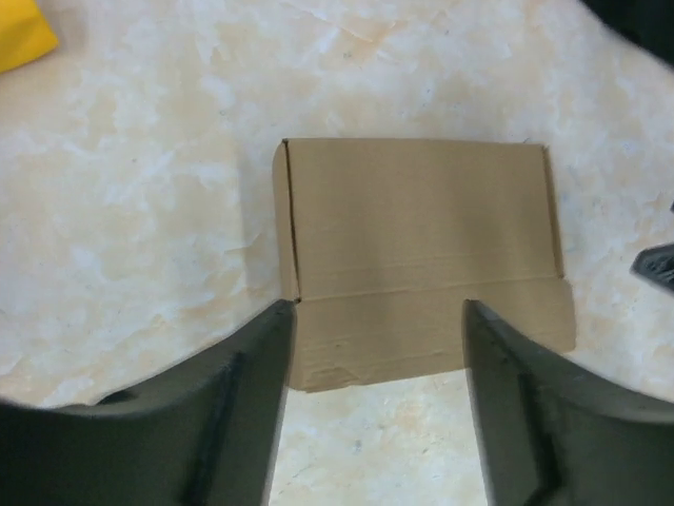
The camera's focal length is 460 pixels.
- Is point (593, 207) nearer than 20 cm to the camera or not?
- Nope
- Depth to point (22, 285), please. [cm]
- 27.2 cm
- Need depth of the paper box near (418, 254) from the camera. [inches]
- 10.6 in
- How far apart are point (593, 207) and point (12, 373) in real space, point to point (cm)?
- 41.9 cm
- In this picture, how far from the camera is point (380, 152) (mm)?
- 273 mm
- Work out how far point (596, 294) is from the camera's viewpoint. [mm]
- 352 mm
